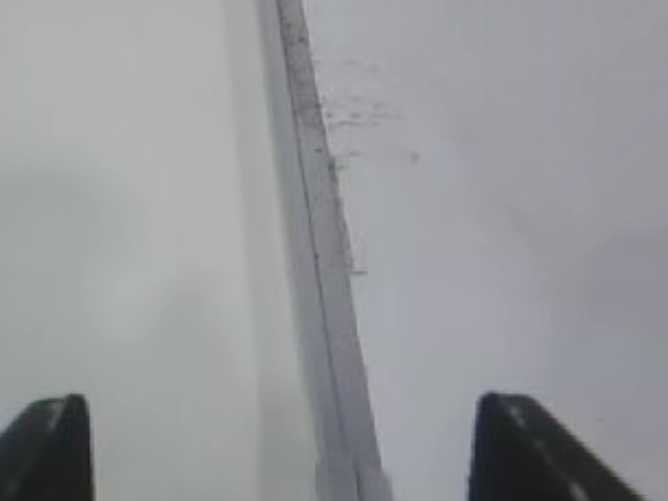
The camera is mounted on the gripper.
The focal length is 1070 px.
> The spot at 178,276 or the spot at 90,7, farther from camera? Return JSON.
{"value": "spot at 90,7"}
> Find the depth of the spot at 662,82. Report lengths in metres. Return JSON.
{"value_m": 0.425}
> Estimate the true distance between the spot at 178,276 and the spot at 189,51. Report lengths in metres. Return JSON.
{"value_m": 0.110}
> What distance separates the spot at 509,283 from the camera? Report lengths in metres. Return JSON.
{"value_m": 0.365}
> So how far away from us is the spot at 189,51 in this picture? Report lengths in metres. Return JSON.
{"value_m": 0.432}
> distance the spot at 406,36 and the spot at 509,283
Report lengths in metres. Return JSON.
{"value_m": 0.121}
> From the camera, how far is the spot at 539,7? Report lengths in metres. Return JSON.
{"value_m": 0.446}
